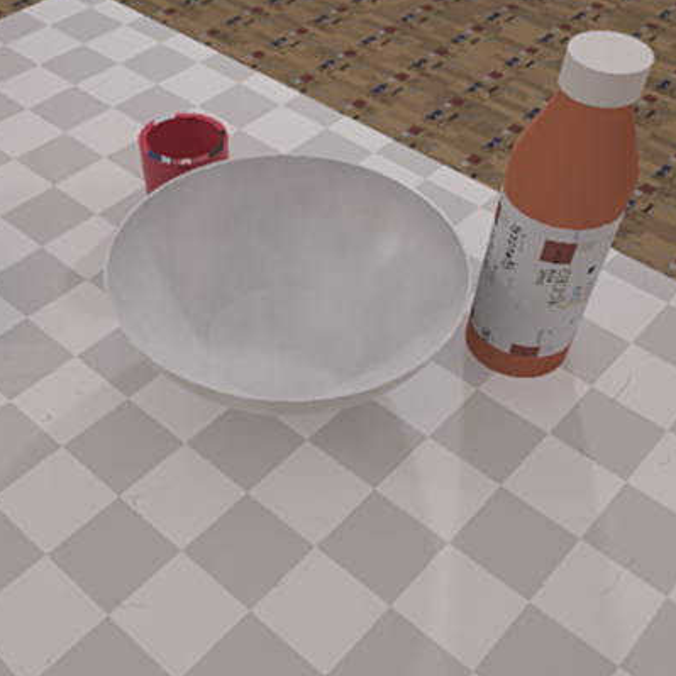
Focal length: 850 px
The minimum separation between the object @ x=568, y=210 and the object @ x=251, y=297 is 10 mm.
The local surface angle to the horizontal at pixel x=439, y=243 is 66 degrees.
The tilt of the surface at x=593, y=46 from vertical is 90 degrees.
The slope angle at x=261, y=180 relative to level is 63 degrees.
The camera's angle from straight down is 44 degrees.
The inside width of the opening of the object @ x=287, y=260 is 157 mm.
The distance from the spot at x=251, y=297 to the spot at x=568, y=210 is 161 mm.
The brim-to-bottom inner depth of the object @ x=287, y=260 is 50 mm.
